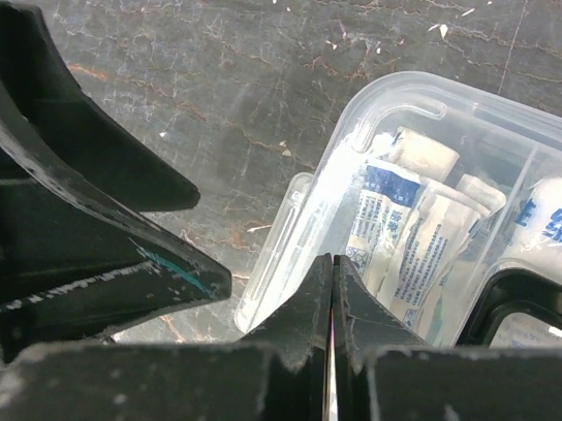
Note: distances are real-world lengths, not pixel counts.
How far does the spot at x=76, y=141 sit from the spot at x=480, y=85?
about 0.224 metres
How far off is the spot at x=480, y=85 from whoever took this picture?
about 0.255 metres
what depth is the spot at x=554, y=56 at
about 0.237 metres
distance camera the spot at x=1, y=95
about 0.130 metres
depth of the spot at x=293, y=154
about 0.310 metres
